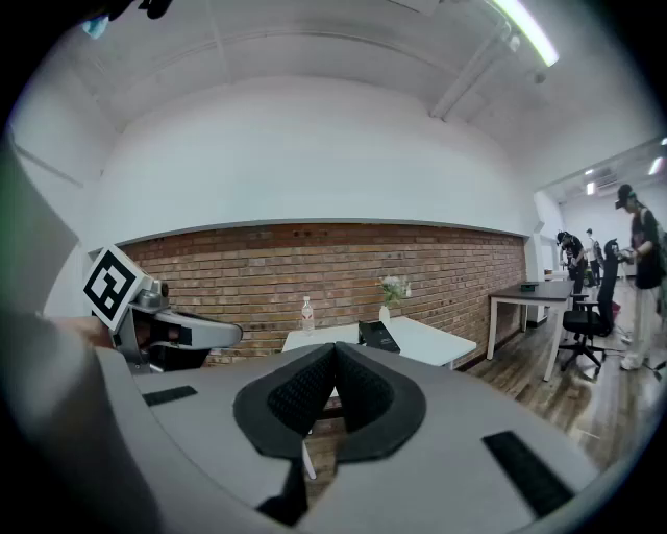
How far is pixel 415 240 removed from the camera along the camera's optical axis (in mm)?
1171

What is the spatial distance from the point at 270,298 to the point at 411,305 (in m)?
1.020

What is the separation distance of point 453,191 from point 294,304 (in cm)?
161.2

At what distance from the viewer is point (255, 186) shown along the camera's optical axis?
85.6 cm

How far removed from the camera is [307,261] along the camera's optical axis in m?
1.028

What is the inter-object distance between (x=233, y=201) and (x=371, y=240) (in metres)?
0.948

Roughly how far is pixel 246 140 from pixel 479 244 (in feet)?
7.633

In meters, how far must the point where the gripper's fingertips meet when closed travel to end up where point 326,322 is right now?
0.962

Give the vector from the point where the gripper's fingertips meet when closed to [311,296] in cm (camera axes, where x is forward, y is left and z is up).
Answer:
(90.5, 14.1, -14.7)

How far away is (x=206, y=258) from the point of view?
92.2 centimetres

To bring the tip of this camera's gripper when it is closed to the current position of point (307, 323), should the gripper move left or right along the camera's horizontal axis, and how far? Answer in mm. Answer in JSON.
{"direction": "left", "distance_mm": 139}

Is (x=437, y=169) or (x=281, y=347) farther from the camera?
(x=437, y=169)

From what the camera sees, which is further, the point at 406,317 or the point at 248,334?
the point at 406,317

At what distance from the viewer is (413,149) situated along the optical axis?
42.97 inches

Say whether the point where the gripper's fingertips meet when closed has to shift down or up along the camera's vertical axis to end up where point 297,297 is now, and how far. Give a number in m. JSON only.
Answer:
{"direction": "down", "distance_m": 0.153}

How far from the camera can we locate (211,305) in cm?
90.3

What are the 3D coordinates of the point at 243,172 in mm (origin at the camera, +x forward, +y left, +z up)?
(846, 581, 603)

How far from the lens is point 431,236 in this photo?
120.4 cm

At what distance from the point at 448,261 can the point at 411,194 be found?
685mm

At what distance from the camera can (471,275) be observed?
1261 mm

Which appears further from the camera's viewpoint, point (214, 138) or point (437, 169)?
point (437, 169)

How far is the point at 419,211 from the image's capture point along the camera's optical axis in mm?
1035

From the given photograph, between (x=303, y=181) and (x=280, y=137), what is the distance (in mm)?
429

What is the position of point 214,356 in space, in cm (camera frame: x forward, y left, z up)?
(87.4, 85.3, -64.3)

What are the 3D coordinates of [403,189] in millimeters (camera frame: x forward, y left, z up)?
(1028, -512, 561)
